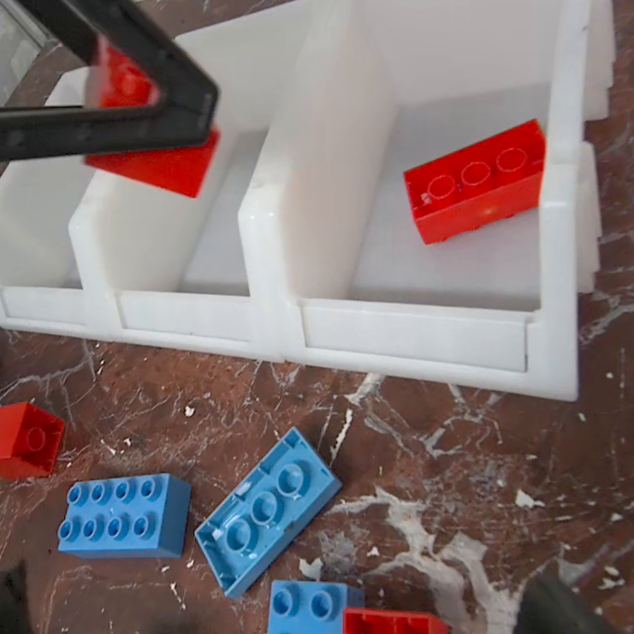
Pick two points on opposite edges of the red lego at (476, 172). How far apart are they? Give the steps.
Physical span ≈ 3.6 cm
Endpoints: (466, 147), (496, 220)
Span in the image = sqrt((496 - 466)^2 + (220 - 147)^2) = 79 px
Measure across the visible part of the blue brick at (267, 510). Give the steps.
Physical span ≈ 6.5 cm
Endpoints: (212, 568), (319, 456)
Span in the image = sqrt((319 - 212)^2 + (568 - 456)^2) = 155 px
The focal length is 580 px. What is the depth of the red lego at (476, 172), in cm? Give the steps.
Distance = focal length * physical span / span in the image = 580 * 3.6 / 79 = 26.4 cm
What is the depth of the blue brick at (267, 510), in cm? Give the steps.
Distance = focal length * physical span / span in the image = 580 * 6.5 / 155 = 24.3 cm
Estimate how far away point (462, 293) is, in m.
0.265
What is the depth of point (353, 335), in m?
0.240
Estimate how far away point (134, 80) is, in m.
0.144
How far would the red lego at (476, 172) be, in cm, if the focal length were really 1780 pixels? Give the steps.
Distance = focal length * physical span / span in the image = 1780 * 3.6 / 79 = 81.1 cm
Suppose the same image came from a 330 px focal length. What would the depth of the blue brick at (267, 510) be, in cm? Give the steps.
Distance = focal length * physical span / span in the image = 330 * 6.5 / 155 = 13.8 cm
